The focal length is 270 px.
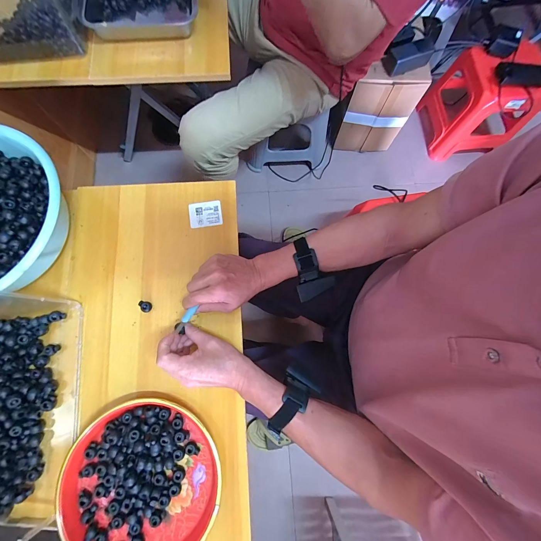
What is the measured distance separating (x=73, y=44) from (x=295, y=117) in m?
0.489

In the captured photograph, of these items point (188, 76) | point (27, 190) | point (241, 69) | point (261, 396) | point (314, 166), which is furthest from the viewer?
point (314, 166)

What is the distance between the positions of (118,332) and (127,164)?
84.4cm

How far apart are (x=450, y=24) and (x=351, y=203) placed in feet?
2.225

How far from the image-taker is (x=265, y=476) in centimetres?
85.0

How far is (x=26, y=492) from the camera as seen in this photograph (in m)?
0.375

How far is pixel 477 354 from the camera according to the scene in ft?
0.748

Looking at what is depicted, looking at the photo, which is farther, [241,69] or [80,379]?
[241,69]

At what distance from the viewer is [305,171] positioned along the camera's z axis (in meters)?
1.038

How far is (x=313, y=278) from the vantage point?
1.474 feet

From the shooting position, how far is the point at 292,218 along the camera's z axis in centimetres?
103.2

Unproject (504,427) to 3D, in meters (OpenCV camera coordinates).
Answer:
(0.173, 0.116, 0.197)

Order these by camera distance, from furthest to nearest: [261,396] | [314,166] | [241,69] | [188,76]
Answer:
[314,166], [241,69], [188,76], [261,396]

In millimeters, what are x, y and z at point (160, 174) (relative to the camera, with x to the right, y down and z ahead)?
(-448, -391, 1083)

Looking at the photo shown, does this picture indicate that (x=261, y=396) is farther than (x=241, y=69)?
No

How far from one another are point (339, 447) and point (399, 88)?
0.941 meters

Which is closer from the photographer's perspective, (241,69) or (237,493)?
(237,493)

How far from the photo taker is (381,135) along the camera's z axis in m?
0.995

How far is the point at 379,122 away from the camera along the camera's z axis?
0.919 m

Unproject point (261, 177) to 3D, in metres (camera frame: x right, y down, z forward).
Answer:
(-0.034, -0.361, 1.035)

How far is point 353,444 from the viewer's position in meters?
0.344

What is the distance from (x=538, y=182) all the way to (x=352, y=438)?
1.114 feet

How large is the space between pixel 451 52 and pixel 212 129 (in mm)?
939
